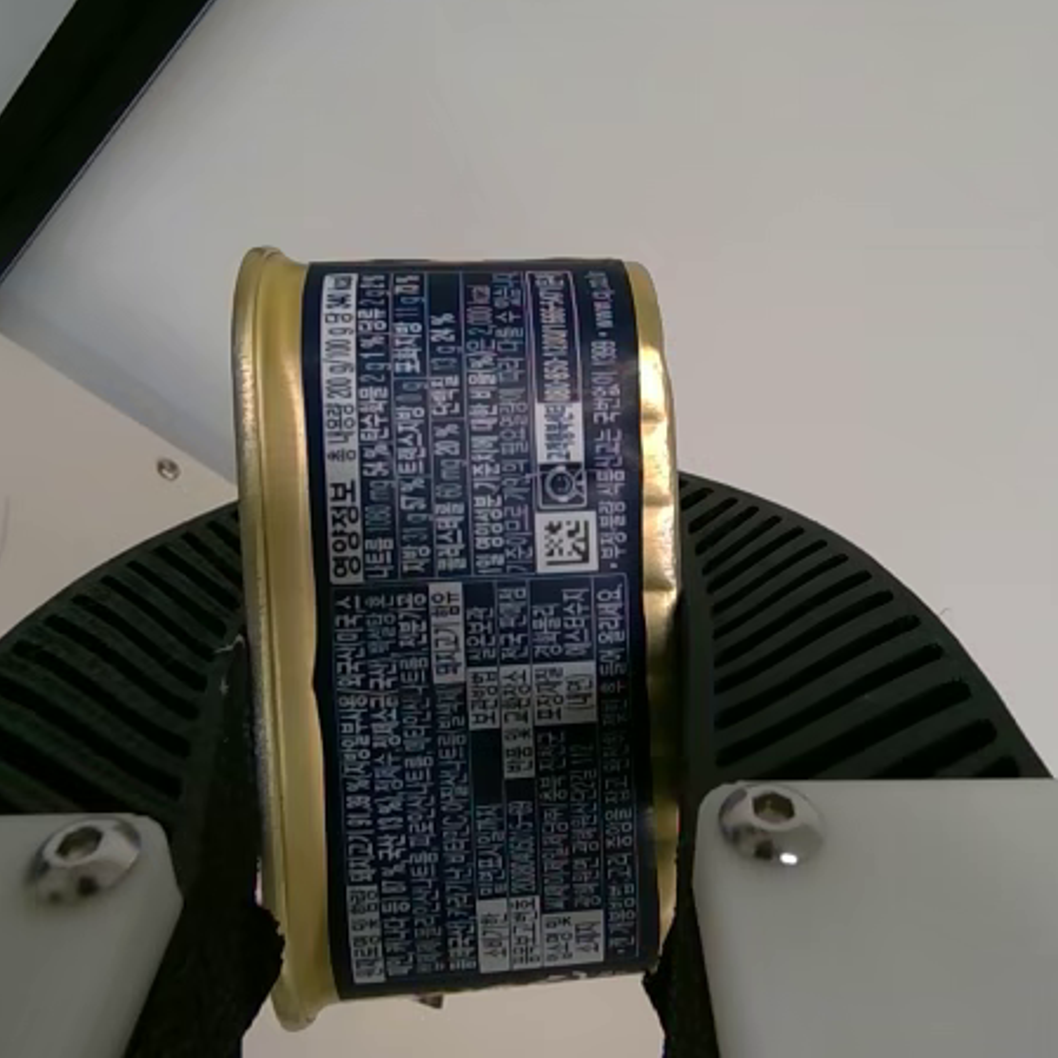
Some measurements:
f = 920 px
In the real world, how long is the can at (488,635) (inches)?
approximately 3.2 in
Any idea how wide the can at (488,635) is (inches)?
approximately 1.8 in
